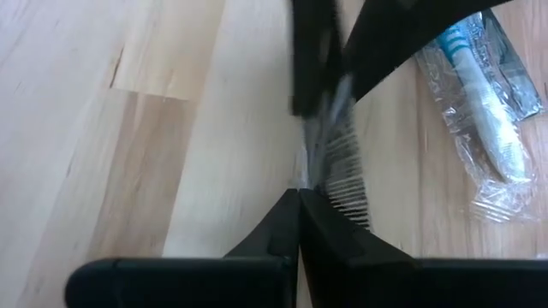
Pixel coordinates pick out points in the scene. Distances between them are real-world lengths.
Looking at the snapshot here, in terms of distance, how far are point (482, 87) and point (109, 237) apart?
150 mm

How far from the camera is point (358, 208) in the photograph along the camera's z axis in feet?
0.333

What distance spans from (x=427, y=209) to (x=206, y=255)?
84mm

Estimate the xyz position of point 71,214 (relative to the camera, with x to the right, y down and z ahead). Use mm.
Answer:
(-67, 19, 90)

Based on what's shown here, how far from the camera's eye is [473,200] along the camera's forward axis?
10.8 cm

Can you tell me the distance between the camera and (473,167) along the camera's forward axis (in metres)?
0.110

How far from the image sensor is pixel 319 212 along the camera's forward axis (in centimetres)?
8.5

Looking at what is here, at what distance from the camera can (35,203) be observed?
0.091m

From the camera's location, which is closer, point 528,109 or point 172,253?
point 172,253

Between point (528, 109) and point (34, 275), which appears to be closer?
point (34, 275)

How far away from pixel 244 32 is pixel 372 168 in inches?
3.07

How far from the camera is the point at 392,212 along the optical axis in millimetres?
104

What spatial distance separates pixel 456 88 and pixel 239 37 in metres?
0.093

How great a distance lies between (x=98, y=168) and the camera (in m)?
0.095

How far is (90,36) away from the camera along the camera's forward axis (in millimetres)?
110

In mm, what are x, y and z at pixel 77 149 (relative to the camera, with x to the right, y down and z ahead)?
(-70, -3, 97)

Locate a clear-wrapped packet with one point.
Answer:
(344, 161)
